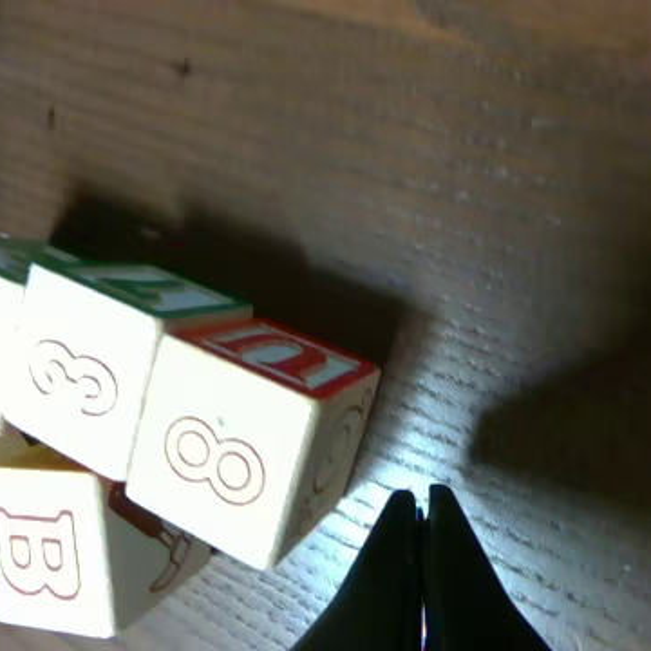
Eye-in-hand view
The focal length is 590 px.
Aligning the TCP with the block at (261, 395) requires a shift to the left.
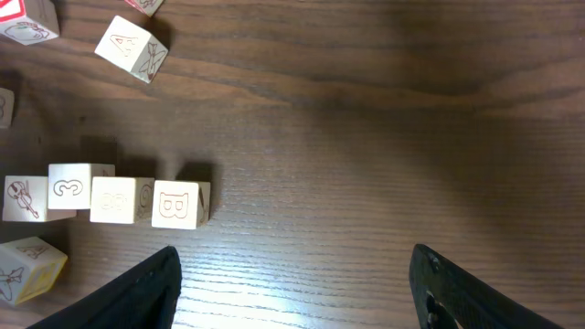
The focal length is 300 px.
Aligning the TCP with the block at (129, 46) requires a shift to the left.
